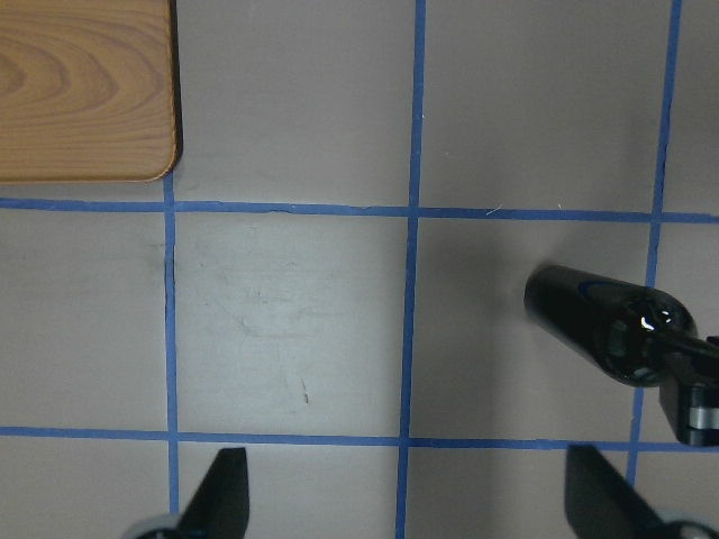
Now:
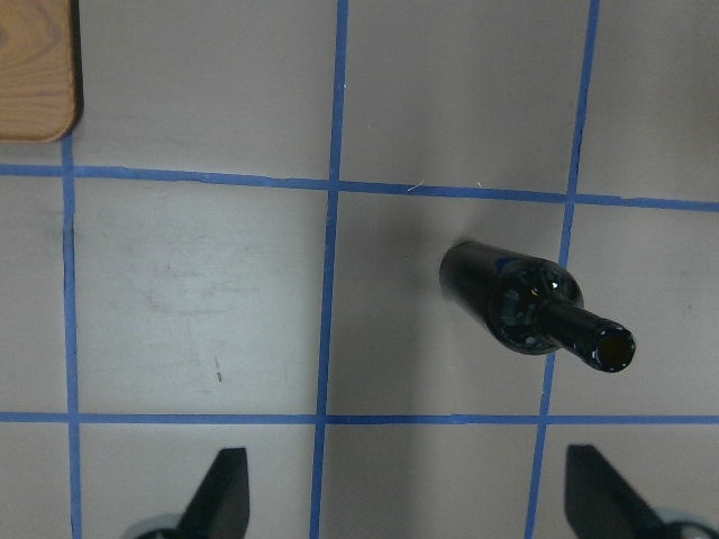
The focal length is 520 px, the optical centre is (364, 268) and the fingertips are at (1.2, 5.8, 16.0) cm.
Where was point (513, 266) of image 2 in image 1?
[615, 295]
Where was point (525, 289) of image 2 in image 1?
[633, 319]
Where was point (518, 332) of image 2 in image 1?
[627, 364]
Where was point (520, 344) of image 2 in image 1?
[627, 375]
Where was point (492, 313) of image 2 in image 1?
[598, 344]
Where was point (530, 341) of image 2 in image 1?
[640, 373]
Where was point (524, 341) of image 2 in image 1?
[632, 373]
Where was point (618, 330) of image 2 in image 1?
out of view
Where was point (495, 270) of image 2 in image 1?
[580, 294]
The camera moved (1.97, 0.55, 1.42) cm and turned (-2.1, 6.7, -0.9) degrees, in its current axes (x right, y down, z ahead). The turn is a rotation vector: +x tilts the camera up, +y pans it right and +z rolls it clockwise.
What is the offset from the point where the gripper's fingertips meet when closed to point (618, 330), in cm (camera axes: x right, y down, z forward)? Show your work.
Match in image 1: out of view, so can't triangulate
Depth by eye ≈ 28.1 cm
Right of the camera = (x − centre x) × depth ÷ focal length = (618 − 364) × 28.1 ÷ 520 = 13.7 cm
Down from the camera = (y − centre y) × depth ÷ focal length = (330 − 268) × 28.1 ÷ 520 = 3.4 cm
Offset = (right, down, depth) − fingertips = (13.7, 3.4, 28.1) − (1.2, 5.8, 16.0) = (12.5, -2.4, 12.1) cm
Between the fingers? no
